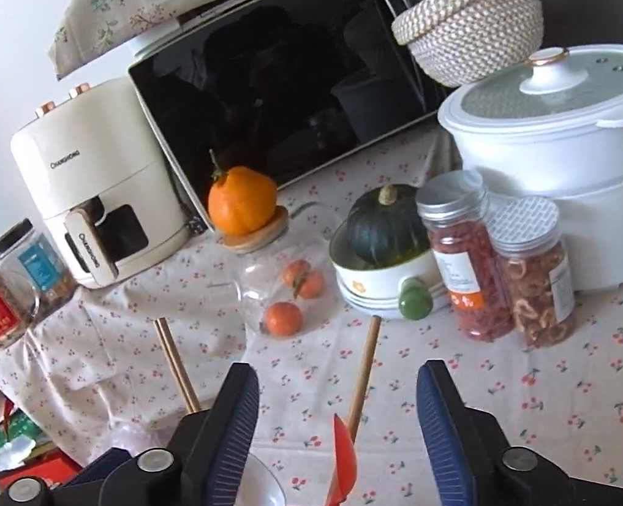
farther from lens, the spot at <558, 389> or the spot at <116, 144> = The spot at <116, 144>
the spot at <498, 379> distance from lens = 13.9 inches
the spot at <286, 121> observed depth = 23.4 inches
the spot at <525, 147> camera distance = 12.4 inches
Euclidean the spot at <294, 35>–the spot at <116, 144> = 12.1 inches
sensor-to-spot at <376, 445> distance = 14.0 inches
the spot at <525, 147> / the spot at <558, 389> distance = 7.7 inches
